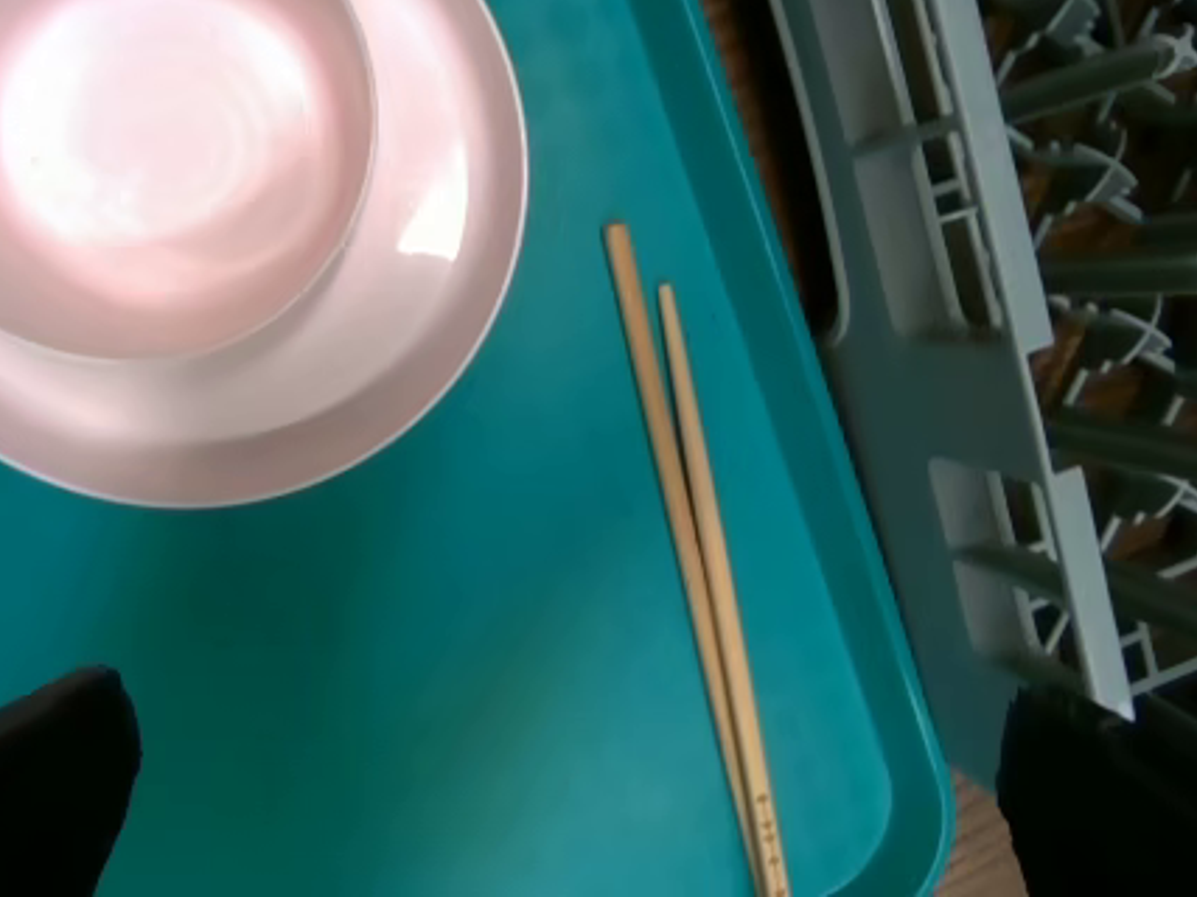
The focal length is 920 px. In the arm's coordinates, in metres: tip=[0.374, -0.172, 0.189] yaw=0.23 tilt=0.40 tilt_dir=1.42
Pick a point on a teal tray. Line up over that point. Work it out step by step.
Teal tray: at (396, 643)
Going straight down, the gripper lands at: (472, 450)
Offset right in the picture ≈ -0.024 m
Offset up in the picture ≈ -0.061 m
Picture right, in the arm's axes = (cos(yaw), sin(yaw)) = (cos(0.23), sin(0.23)) = (0.974, 0.228)
Picture up, in the arm's axes = (-sin(yaw), cos(yaw)) = (-0.228, 0.974)
Move = offset right × picture right + offset up × picture up = -0.024 × (0.974, 0.228) + (-0.061) × (-0.228, 0.974) = (-0.009, -0.065) m
Target = tip + move = (0.374, -0.172) + (-0.009, -0.065) = (0.365, -0.237) m
Distance to move = √((-0.009)² + (-0.065)²) = 0.066 m
Lined up before moving (within 0.02 m)? 0.066 ≥ 0.02, so no
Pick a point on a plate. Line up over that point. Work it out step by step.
Plate: at (222, 430)
Going straight down, the gripper lands at: (472, 450)
Offset right in the picture ≈ -0.072 m
Offset up in the picture ≈ 0.008 m
Picture right, in the arm's axes = (cos(yaw), sin(yaw)) = (cos(0.23), sin(0.23)) = (0.974, 0.228)
Picture up, in the arm's axes = (-sin(yaw), cos(yaw)) = (-0.228, 0.974)
Move = offset right × picture right + offset up × picture up = -0.072 × (0.974, 0.228) + 0.008 × (-0.228, 0.974) = (-0.072, -0.009) m
Target = tip + move = (0.374, -0.172) + (-0.072, -0.009) = (0.302, -0.181) m
Distance to move = √((-0.072)² + (-0.009)²) = 0.073 m
Lined up before moving (within 0.02 m)? 0.073 ≥ 0.02, so no
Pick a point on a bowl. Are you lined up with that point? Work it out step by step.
Bowl: at (110, 96)
Going straight down, the gripper lands at: (472, 450)
Offset right in the picture ≈ -0.100 m
Offset up in the picture ≈ 0.101 m
Picture right, in the arm's axes = (cos(yaw), sin(yaw)) = (cos(0.23), sin(0.23)) = (0.974, 0.228)
Picture up, in the arm's axes = (-sin(yaw), cos(yaw)) = (-0.228, 0.974)
Move = offset right × picture right + offset up × picture up = -0.100 × (0.974, 0.228) + 0.101 × (-0.228, 0.974) = (-0.120, 0.076) m
Target = tip + move = (0.374, -0.172) + (-0.120, 0.076) = (0.254, -0.096) m
Distance to move = √((-0.120)² + 0.076²) = 0.142 m
Lined up (within 0.02 m)? 0.142 ≥ 0.02, so no
